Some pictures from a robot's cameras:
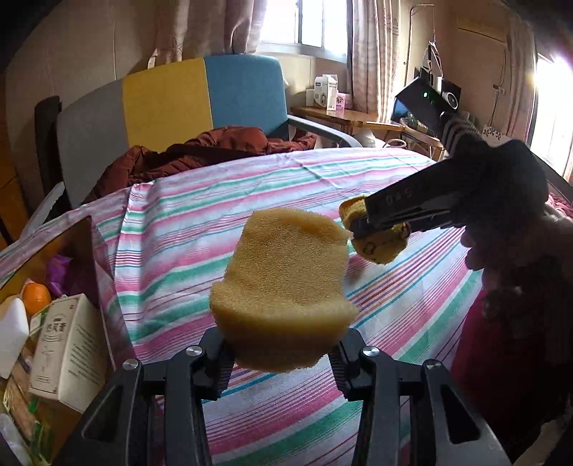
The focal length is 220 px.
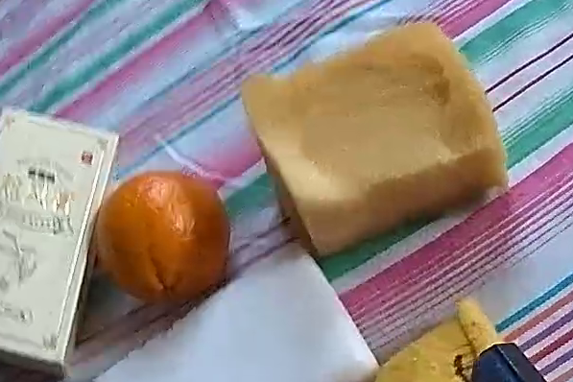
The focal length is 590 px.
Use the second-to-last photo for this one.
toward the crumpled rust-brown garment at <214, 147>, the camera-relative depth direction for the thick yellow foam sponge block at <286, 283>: farther
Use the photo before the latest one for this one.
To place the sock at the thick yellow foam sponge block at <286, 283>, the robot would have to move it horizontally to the left in the image.
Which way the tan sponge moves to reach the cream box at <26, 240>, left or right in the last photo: left.
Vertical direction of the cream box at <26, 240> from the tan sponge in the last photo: down
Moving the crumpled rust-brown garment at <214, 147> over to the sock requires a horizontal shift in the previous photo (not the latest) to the right.
